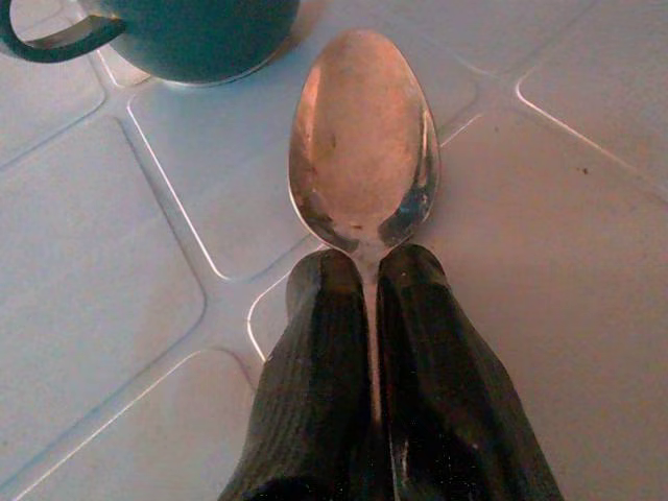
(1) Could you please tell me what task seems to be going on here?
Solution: The gripper seems to be picking up or holding a spoon.
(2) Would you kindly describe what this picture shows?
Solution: A shiny metal spoon sits between two dark gripper fingers over a pale tiled surface, with part of a teal mug at the top left.
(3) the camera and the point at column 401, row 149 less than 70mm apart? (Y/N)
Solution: N
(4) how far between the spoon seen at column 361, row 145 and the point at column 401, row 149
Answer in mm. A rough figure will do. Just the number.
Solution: 11
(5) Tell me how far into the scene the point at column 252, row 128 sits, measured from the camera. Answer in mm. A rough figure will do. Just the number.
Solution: 149
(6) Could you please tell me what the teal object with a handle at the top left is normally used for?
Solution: It is normally used for holding drinks such as tea or coffee.
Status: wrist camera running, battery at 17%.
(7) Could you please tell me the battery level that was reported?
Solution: The reported battery level is 17%.
